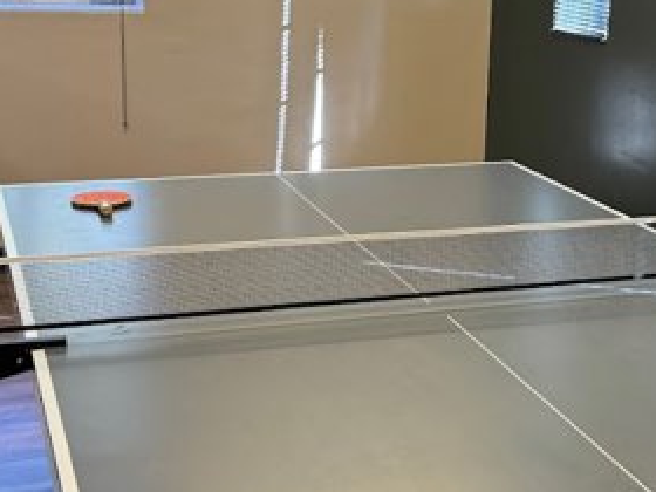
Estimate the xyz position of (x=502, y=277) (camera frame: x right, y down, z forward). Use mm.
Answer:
(350, 64, 2391)

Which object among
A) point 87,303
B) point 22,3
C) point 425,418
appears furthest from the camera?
point 22,3

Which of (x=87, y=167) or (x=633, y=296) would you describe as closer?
(x=633, y=296)

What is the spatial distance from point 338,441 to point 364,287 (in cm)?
71

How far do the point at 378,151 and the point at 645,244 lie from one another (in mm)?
2941

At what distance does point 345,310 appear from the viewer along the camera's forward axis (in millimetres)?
2221

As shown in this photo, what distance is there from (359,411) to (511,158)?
12.3 feet

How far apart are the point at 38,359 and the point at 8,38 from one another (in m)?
3.33

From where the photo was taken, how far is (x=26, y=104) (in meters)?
5.08

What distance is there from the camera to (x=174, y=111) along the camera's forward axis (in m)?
5.24

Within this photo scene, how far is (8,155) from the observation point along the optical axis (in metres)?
5.11

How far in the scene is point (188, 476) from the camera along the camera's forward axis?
155 centimetres

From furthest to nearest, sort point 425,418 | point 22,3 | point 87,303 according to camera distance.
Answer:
point 22,3
point 87,303
point 425,418

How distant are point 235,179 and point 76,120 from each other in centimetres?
196

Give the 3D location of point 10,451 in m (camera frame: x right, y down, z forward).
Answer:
(-0.86, 0.56, 3.46)

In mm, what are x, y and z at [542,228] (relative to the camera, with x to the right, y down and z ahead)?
(479, -39, 2651)

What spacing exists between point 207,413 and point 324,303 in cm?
48

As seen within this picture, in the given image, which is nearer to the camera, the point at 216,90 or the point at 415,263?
the point at 415,263

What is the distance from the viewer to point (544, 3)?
4983 mm

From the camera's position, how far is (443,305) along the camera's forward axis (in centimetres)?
224

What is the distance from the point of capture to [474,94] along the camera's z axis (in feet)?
18.4

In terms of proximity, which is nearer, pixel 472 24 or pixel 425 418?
pixel 425 418

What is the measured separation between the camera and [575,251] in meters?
2.60
